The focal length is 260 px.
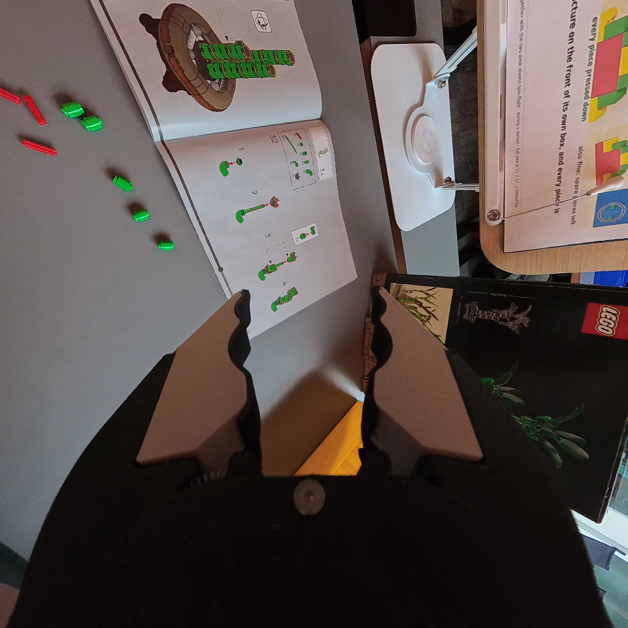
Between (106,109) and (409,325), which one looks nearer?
(409,325)

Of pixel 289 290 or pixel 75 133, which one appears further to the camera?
pixel 289 290

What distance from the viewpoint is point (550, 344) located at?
0.231 m

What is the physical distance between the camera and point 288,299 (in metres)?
0.314

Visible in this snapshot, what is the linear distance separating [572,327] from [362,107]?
324 millimetres

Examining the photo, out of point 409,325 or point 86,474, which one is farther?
point 409,325

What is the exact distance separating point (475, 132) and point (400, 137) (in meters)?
1.885

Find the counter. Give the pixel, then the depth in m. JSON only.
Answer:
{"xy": [85, 305], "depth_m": 0.207}

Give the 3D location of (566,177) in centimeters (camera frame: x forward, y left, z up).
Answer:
(24.6, -23.5, 12.7)

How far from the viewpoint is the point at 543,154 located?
246 mm

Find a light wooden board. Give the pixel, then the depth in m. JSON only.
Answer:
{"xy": [489, 251], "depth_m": 0.309}

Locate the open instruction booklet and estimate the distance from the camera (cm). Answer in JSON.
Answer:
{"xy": [271, 210], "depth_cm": 28.0}

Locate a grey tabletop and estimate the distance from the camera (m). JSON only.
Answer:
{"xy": [85, 340], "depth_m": 0.211}

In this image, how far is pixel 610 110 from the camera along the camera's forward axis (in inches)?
8.50

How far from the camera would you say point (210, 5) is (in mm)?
216

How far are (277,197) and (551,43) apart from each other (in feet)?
0.850

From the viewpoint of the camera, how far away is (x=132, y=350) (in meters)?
0.231

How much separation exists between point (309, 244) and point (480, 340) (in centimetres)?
21.5

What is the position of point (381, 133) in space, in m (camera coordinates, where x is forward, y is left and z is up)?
(0.355, -0.090, 0.243)

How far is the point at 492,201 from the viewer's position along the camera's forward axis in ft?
0.888

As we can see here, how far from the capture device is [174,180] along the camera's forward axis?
223 mm
